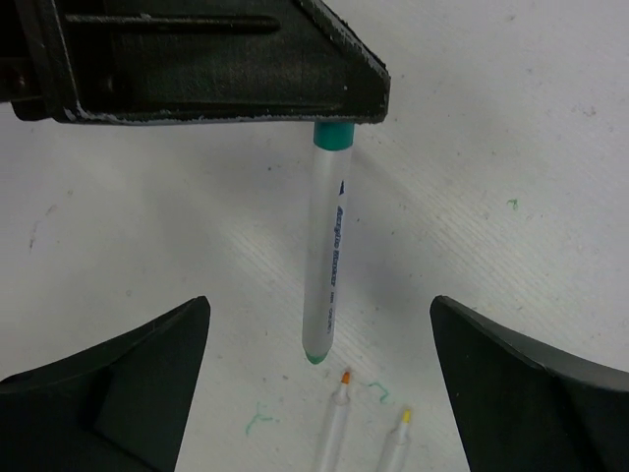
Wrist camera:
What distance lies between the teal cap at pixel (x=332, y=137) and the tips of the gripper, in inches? 2.5 in
